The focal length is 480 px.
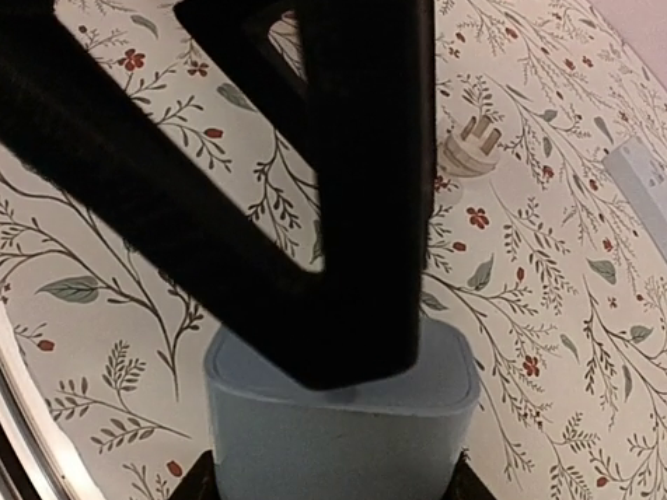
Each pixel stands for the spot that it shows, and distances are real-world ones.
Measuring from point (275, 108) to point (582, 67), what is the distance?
1.512 feet

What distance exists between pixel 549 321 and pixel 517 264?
0.148 ft

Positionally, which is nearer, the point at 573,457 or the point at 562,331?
the point at 573,457

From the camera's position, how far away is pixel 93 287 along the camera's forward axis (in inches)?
8.77

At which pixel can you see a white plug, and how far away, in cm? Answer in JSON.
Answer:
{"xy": [472, 143], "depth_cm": 27.6}

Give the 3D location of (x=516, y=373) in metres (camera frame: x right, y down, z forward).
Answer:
(0.113, 0.077, 0.276)

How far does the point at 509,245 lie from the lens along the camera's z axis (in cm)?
31.1

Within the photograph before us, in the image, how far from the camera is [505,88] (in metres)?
0.376

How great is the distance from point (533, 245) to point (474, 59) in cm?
17.5

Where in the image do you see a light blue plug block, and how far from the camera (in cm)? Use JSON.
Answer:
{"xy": [342, 450], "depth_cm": 6.5}

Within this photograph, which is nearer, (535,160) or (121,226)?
(121,226)

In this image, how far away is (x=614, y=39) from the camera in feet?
1.640

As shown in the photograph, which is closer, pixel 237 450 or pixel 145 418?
pixel 237 450

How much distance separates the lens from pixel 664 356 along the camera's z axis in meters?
0.321

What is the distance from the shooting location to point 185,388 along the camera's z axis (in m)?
0.220

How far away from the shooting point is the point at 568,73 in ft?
1.388

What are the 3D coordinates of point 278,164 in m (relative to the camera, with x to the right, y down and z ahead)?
(-0.033, -0.051, 0.282)

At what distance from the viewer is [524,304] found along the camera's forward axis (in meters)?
0.297

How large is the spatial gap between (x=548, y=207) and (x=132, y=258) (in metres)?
0.289
